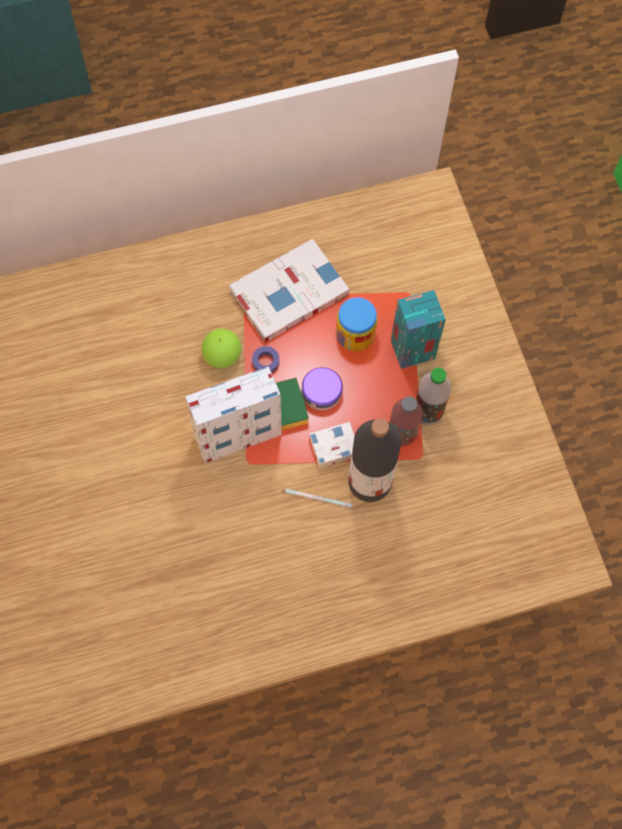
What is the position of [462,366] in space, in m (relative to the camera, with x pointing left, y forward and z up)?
(-0.317, 2.509, 0.101)

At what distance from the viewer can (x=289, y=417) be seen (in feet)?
7.965

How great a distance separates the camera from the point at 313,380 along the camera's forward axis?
8.044 ft

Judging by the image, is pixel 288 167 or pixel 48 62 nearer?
pixel 288 167

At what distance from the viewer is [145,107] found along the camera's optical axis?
11.973ft

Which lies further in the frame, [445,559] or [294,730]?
[294,730]

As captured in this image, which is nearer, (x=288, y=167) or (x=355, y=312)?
(x=355, y=312)

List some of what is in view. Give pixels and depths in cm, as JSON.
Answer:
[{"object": "bottle", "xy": [406, 418], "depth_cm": 232.4}, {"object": "jar", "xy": [356, 324], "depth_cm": 243.2}]

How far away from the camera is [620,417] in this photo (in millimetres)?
3295

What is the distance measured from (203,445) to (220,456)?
9.7 centimetres

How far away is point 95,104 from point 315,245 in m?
1.390

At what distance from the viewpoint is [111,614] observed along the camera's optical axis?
230.7cm

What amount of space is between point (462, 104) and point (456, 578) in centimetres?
184.6

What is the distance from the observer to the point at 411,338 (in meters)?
2.369

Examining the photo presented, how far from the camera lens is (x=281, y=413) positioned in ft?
7.975

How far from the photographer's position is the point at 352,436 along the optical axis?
241.6cm

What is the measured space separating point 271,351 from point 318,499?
33.1 cm

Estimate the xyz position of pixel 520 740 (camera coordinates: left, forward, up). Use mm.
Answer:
(-520, 2973, -810)
